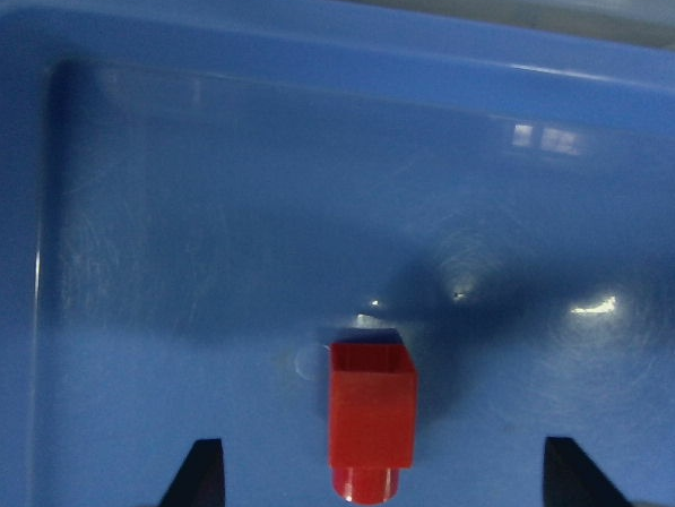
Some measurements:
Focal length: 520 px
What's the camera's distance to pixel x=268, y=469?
22.5 cm.
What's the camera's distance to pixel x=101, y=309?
21.1 cm.
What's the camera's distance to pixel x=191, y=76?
19.9 cm.
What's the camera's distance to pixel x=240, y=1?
16.0 cm.
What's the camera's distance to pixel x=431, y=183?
20.9 cm.
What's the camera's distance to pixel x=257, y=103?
20.2 cm.
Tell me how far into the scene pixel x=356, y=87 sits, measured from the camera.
19.9 cm.
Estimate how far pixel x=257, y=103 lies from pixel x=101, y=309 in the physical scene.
10.3 cm.
